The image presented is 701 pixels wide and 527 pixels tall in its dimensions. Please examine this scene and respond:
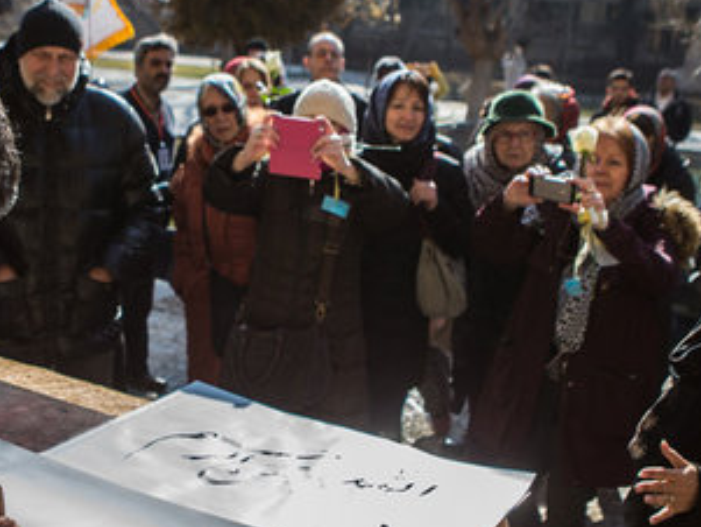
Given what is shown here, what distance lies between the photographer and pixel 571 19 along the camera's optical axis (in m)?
31.8

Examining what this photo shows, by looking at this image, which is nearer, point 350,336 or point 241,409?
point 241,409

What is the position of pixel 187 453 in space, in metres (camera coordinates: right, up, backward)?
(-0.34, -0.39, -1.83)

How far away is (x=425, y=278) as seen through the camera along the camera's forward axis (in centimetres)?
354

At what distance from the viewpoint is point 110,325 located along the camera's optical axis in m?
3.35

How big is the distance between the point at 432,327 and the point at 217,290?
945 mm

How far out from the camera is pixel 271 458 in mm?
1856

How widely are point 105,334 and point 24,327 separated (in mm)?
331

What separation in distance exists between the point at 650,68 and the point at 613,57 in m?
1.38

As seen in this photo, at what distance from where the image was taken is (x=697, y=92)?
2808 centimetres

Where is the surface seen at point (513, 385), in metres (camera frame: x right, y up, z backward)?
(0.56, -0.42, -3.22)

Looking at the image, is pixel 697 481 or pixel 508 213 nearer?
pixel 697 481

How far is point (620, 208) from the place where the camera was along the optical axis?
3205 millimetres

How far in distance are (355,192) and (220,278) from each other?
106 cm

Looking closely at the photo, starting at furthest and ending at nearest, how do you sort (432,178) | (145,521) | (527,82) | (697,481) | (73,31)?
1. (527,82)
2. (432,178)
3. (73,31)
4. (697,481)
5. (145,521)

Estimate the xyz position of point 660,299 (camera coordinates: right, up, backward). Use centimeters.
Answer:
(99, -12, -309)

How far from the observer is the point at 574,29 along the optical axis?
31.8m

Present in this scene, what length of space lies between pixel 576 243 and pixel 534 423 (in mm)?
640

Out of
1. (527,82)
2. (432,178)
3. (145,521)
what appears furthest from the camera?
(527,82)

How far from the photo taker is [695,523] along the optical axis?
206cm

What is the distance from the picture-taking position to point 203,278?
396 cm

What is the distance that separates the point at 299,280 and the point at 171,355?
2.51m

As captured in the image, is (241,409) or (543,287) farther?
(543,287)
